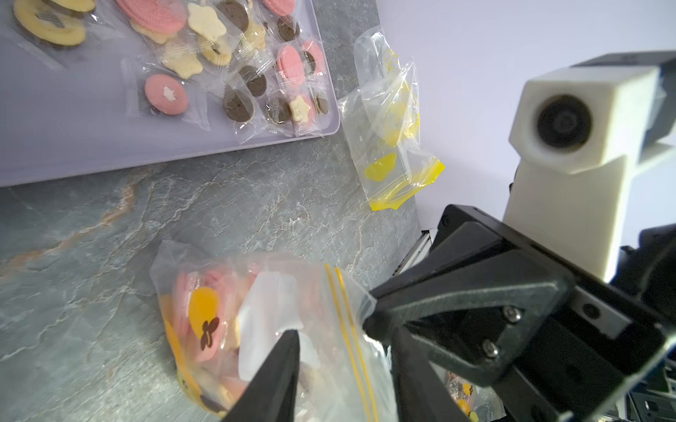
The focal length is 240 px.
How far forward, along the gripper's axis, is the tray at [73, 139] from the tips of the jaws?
Approx. 101 millimeters.

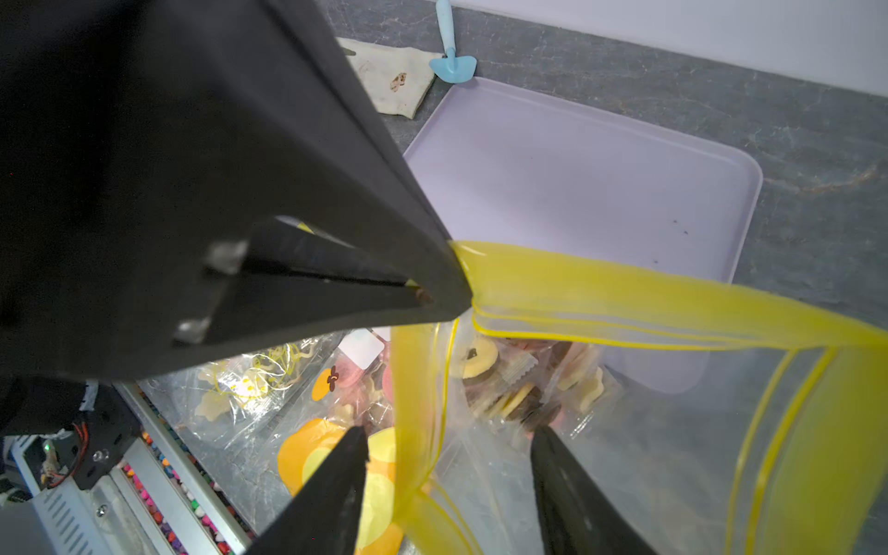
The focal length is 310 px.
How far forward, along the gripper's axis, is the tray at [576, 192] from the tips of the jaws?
Approx. 301 millimeters.

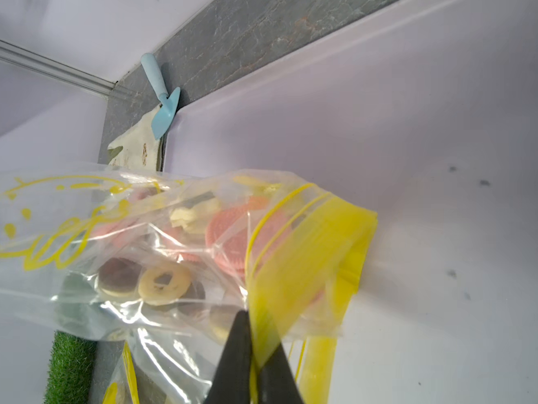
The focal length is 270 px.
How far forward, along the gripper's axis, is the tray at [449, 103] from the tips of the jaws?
Approx. 91 millimeters.

